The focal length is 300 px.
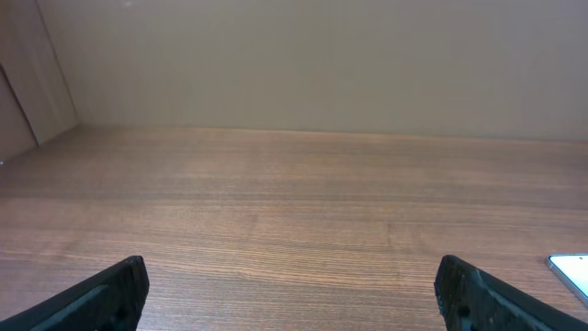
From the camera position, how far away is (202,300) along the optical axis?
28.1 cm

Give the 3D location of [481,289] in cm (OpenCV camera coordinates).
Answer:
(4.6, 3.0, 7.3)

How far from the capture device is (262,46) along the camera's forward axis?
22.00 inches

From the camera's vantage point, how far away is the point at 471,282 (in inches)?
3.03

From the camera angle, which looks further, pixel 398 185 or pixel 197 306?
pixel 398 185

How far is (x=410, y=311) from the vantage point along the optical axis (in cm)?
27.0

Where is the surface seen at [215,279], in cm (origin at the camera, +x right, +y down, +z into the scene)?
(-8.0, 11.5, 30.1)

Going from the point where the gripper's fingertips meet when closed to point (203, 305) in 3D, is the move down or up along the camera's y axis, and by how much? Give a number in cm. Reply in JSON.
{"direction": "down", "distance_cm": 9.6}

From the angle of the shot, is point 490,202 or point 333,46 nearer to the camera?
point 490,202

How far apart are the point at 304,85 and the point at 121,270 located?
0.55m

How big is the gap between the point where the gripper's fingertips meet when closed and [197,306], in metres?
0.22

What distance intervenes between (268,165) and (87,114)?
0.46 meters

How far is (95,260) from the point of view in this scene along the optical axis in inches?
12.78

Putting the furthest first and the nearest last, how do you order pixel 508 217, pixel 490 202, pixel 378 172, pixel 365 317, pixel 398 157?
1. pixel 398 157
2. pixel 378 172
3. pixel 490 202
4. pixel 508 217
5. pixel 365 317

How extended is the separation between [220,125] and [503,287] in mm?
626

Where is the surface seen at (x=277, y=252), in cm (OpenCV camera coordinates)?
(-1.9, 9.7, 33.4)

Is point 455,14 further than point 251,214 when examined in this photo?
Yes

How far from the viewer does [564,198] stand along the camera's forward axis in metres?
0.42

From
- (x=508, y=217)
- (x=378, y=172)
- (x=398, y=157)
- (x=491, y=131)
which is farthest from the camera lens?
(x=491, y=131)

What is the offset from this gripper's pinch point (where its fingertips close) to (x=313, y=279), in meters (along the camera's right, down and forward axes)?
(0.020, 0.081, 0.207)

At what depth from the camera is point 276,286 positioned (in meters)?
0.29

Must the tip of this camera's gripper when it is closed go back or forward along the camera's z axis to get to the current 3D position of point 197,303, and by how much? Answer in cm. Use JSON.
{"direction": "forward", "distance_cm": 18.2}

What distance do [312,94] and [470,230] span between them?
36.9 cm

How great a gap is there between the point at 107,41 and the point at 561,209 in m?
0.81

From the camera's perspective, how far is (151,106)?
2.100ft

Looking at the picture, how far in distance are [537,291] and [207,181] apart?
0.42 meters

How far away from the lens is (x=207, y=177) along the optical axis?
0.47 metres
